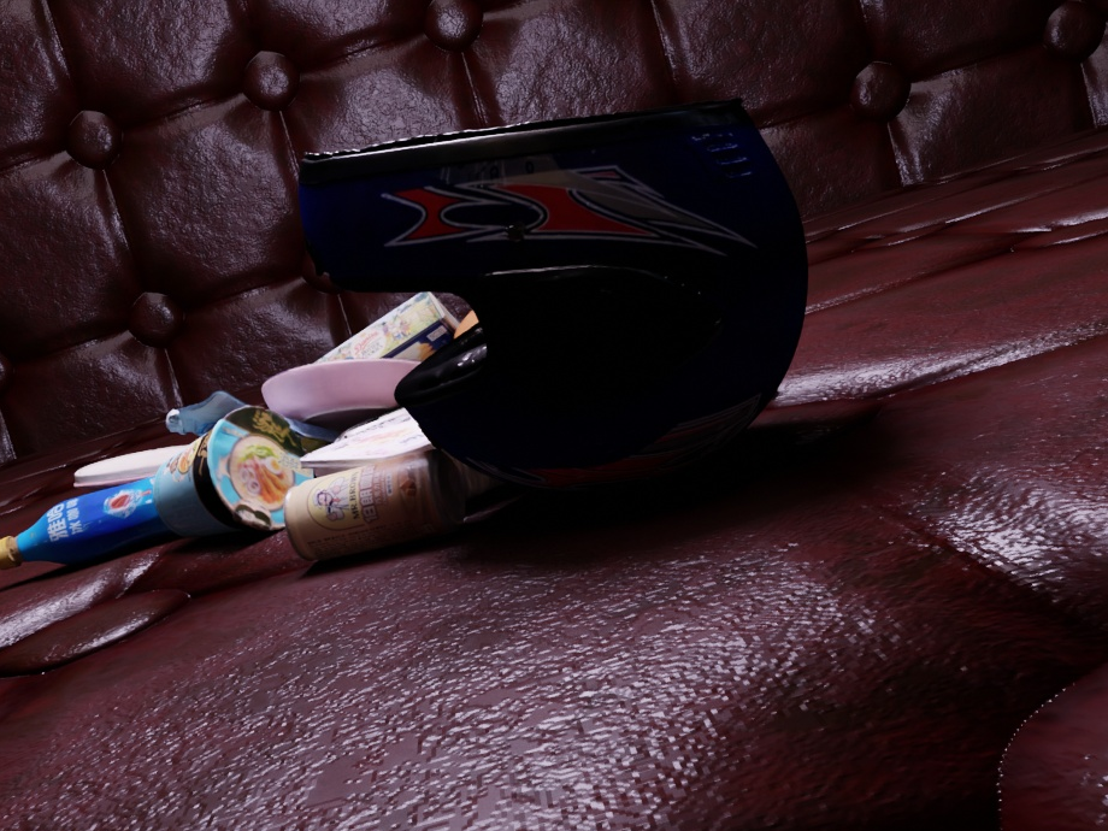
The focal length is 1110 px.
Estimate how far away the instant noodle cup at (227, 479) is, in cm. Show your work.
Edges: (152, 476), (312, 476)
True size ≈ 14.2 cm
Apparent size = 312 - 152 = 160 px
Depth = focal length · true size / apparent size = 1110 · 14.2 / 160 = 98.5 cm
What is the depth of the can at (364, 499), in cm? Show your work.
Edges: (286, 526), (464, 485)
True size ≈ 12.6 cm
Apparent size = √((464 - 286)² + (526 - 485)²) = 183 px
Depth = focal length · true size / apparent size = 1110 · 12.6 / 183 = 76.4 cm
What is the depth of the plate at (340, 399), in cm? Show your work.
Edges: (265, 381), (407, 374)
True size ≈ 14.0 cm
Apparent size = √((407 - 265)² + (381 - 374)²) = 142 px
Depth = focal length · true size / apparent size = 1110 · 14.0 / 142 = 109.4 cm
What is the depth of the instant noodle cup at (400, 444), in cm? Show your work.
Edges: (302, 457), (500, 483)
True size ≈ 15.9 cm
Apparent size = √((500 - 302)² + (483 - 457)²) = 200 px
Depth = focal length · true size / apparent size = 1110 · 15.9 / 200 = 88.2 cm
